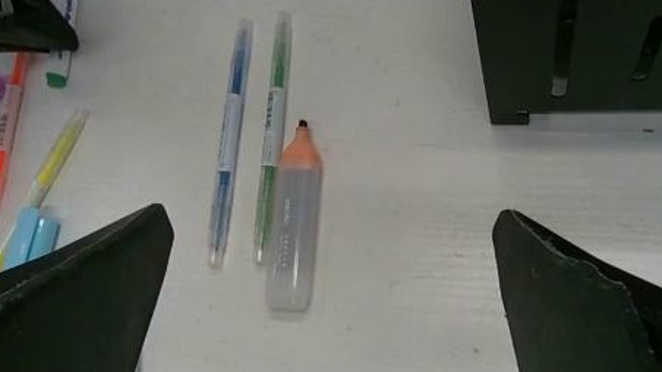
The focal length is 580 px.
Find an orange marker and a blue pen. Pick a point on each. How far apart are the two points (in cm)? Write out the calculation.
Orange marker: pixel (293, 235), depth ≈ 30.0 cm
Blue pen: pixel (232, 120), depth ≈ 34.5 cm
Offset across the image ≈ 7.5 cm
Depth offset = 34.5 - 30.0 = 4.5 cm
Straight-line distance = √(offset across the image² + depth offset²) = √(7.5² + 4.5²) = 8.7 cm
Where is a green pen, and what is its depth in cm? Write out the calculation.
Pixel: (274, 128)
Edges: (260, 263), (286, 13)
Span in the image = √((286 - 260)² + (263 - 13)²) = 251 px
Real span ≈ 15.4 cm
Distance = focal length × real span / span in the image = 580 × 15.4 / 251 = 35.6 cm
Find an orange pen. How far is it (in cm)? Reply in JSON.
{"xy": [8, 122], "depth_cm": 39.6}
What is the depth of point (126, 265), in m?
0.123
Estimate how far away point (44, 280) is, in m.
0.093
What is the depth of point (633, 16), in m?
0.196
